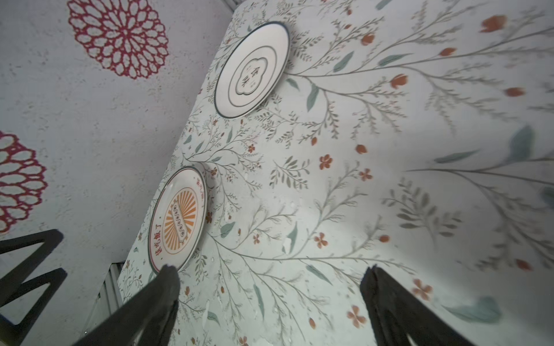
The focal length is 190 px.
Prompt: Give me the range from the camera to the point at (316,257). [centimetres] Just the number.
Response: 19.5

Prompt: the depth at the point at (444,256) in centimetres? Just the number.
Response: 14.2

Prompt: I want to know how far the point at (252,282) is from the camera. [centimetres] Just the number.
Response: 23.1

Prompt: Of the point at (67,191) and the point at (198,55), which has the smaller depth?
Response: point at (67,191)

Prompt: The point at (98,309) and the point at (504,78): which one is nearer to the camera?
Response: point at (504,78)

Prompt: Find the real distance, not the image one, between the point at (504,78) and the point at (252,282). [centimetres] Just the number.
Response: 29.3

